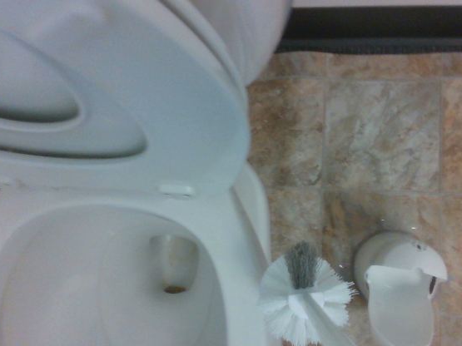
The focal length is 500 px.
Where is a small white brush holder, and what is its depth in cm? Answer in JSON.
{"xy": [399, 270], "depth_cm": 74.2}
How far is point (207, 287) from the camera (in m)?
0.716
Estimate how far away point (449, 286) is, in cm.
85.0
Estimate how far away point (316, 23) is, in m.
0.881
